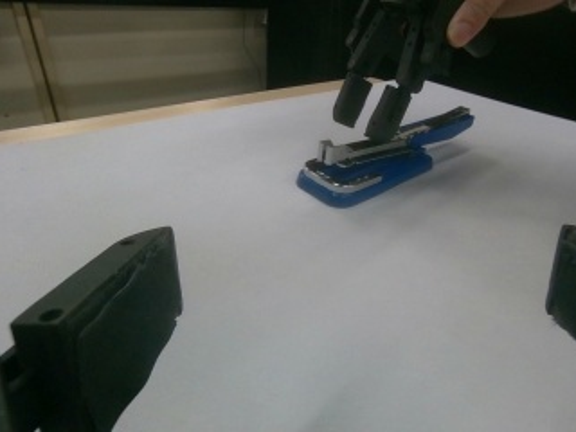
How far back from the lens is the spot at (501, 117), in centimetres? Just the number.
51.8

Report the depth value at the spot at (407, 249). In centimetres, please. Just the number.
25.6

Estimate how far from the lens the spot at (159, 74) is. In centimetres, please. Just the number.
144.8

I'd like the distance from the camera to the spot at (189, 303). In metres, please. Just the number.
0.209

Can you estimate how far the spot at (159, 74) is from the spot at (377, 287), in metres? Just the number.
1.436

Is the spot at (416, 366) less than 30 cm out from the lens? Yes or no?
Yes.

